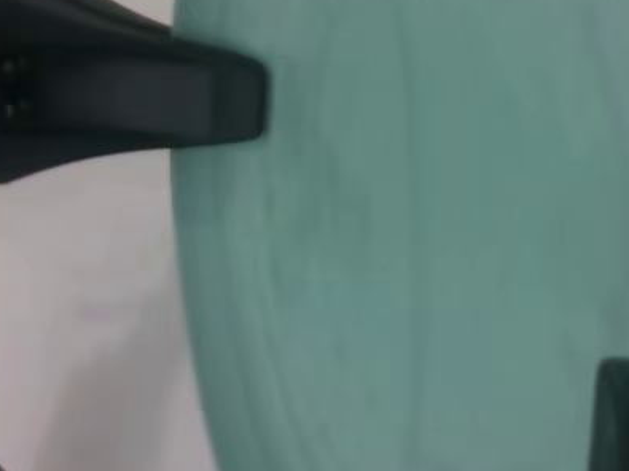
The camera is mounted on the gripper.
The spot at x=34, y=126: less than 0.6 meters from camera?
Yes.

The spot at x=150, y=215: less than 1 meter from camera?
Yes.

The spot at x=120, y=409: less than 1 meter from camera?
Yes.

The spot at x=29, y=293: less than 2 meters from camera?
Yes.

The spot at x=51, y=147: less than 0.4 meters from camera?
Yes.

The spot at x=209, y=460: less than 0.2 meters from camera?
No.

